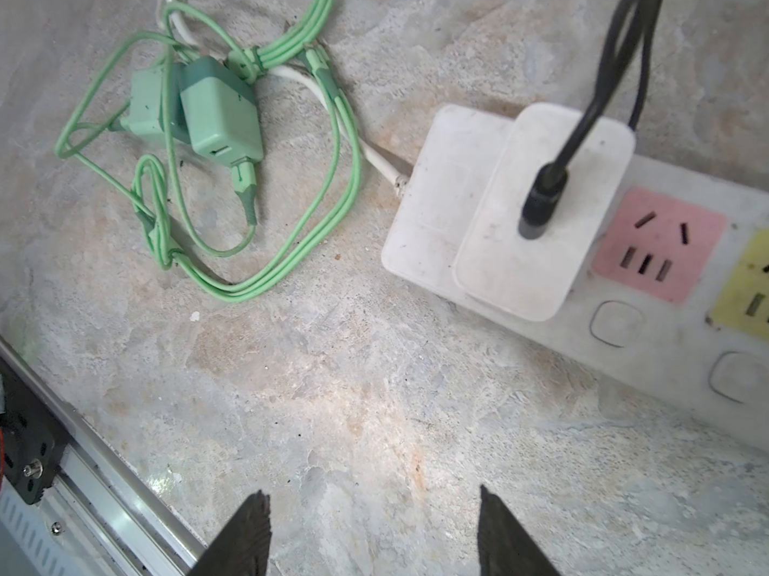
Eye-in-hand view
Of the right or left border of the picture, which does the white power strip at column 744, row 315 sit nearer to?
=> Right
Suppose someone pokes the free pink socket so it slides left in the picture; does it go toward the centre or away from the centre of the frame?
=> Toward the centre
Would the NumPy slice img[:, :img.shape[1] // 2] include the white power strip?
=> No
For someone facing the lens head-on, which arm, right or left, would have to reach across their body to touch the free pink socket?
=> Right
